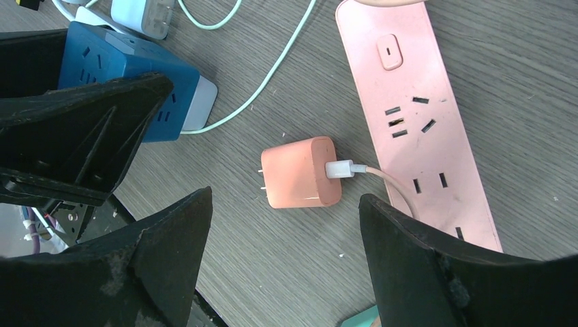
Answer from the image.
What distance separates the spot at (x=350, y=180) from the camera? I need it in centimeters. 19.7 cm
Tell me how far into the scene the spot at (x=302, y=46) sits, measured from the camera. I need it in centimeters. 20.5 cm
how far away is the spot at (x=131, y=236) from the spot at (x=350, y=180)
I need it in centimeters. 14.1 cm
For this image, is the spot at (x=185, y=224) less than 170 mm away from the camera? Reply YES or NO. YES
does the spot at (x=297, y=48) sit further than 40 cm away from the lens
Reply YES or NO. NO
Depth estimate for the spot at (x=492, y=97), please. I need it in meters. 0.157 m
